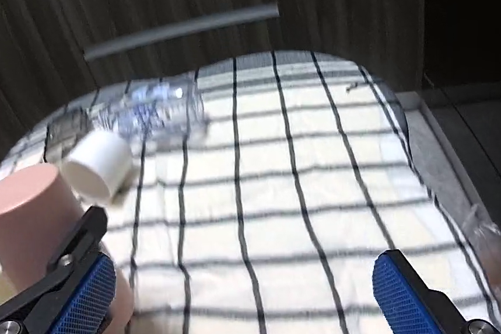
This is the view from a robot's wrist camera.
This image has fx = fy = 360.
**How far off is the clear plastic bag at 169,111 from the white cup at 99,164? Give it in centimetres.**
I'd say 10.0cm.

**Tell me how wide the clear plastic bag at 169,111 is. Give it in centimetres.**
Probably around 6.9cm.

